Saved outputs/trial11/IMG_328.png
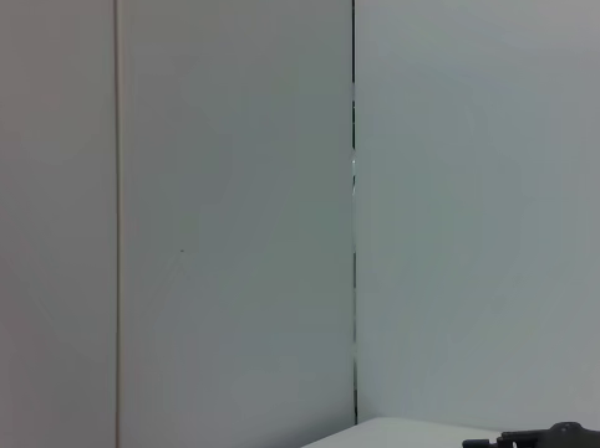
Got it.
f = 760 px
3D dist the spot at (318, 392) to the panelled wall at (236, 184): 27.4 cm.
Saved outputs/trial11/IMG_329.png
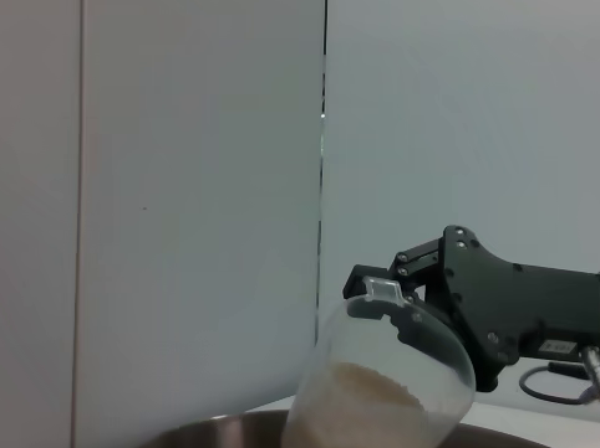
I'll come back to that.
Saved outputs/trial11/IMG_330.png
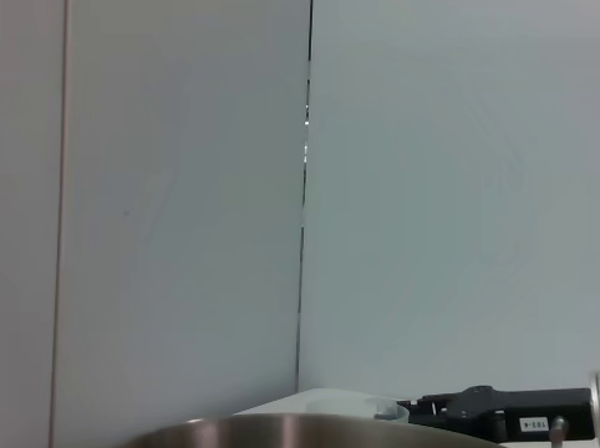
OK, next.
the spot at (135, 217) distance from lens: 67.2 cm.
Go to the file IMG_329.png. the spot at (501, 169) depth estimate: 82.3 cm.
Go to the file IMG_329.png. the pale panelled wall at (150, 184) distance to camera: 66.7 cm.
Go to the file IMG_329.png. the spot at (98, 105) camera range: 61.0 cm.
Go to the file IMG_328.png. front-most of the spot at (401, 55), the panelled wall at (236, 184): The panelled wall at (236, 184).
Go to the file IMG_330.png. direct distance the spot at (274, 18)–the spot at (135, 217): 31.6 cm.
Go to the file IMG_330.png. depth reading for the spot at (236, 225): 81.3 cm.
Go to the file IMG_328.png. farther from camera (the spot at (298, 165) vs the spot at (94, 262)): The spot at (298, 165).
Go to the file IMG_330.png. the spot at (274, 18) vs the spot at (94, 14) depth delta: 23.8 cm.
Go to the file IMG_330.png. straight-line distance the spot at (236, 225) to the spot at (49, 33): 30.1 cm.
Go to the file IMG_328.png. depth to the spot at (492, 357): 83.7 cm.
